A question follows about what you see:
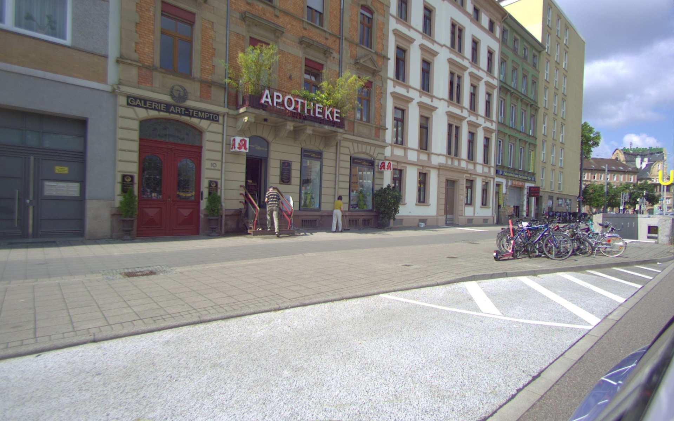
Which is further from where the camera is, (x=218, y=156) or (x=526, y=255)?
(x=218, y=156)

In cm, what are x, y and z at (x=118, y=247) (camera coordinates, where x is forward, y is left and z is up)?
(926, 569, -104)

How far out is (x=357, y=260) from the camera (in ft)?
26.5

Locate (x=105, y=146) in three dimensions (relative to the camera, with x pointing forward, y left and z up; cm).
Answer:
(1082, 705, 181)

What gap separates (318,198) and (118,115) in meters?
8.56

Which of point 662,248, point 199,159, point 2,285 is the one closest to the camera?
point 2,285

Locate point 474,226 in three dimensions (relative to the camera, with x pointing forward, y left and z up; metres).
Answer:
(23.73, -9.68, -1.28)

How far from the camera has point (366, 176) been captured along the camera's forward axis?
19193mm

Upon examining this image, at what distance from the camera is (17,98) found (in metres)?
9.45

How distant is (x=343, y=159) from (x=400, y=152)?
491 cm

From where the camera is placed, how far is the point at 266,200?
12654mm

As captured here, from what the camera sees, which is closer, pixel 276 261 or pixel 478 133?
pixel 276 261

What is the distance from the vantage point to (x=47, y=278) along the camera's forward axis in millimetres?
5731

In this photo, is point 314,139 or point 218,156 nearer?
point 218,156

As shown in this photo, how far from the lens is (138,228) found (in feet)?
38.1

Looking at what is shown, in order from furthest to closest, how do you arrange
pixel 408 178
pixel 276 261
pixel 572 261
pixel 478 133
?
pixel 478 133 > pixel 408 178 > pixel 572 261 > pixel 276 261

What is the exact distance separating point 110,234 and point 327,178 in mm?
9116

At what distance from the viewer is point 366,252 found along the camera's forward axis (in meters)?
9.63

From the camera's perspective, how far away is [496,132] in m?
28.7

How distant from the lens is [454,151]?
24138 mm

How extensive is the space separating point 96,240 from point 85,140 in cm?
308

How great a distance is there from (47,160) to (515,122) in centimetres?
3333

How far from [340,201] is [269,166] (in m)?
3.51
